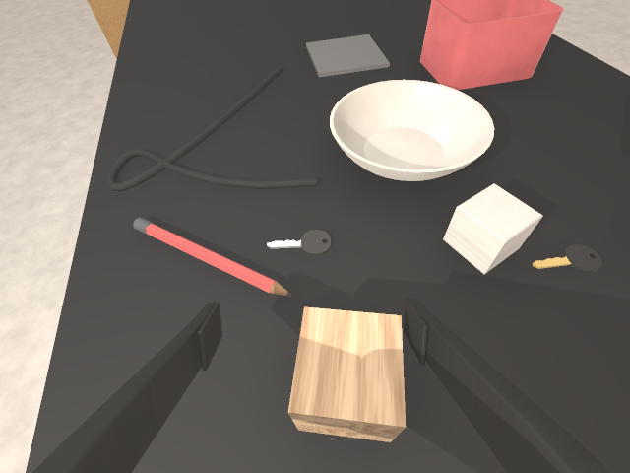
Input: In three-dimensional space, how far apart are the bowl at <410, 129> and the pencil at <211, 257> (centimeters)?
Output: About 21.4 cm apart.
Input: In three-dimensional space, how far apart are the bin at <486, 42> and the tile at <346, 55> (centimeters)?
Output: About 15.8 cm apart.
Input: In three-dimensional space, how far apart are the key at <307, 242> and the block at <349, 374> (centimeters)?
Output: About 11.3 cm apart.
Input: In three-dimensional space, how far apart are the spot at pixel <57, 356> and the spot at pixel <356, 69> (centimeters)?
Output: About 38.6 cm apart.
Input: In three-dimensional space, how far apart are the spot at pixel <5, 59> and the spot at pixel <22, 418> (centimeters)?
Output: About 222.0 cm apart.
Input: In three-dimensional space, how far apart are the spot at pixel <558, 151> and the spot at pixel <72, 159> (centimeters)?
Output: About 159.7 cm apart.
